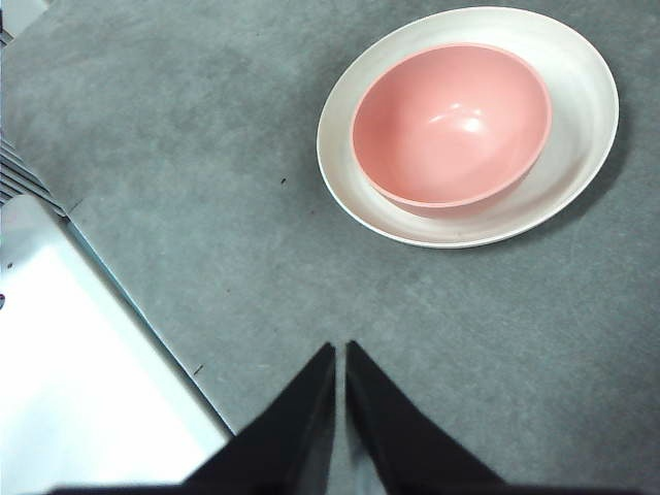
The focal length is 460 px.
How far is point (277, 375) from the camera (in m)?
0.311
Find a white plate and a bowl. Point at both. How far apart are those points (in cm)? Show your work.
White plate: pixel (579, 77), depth: about 32.0 cm
Bowl: pixel (450, 126), depth: about 34.9 cm
Difference across the image: about 8.5 cm
Depth difference = 34.9 - 32.0 = 2.9 cm
Total distance = sqrt(difference across the image^2 + depth difference^2) = sqrt(8.5^2 + 2.9^2) = 9.0 cm
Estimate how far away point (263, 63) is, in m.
0.441
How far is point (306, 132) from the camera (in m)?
0.393
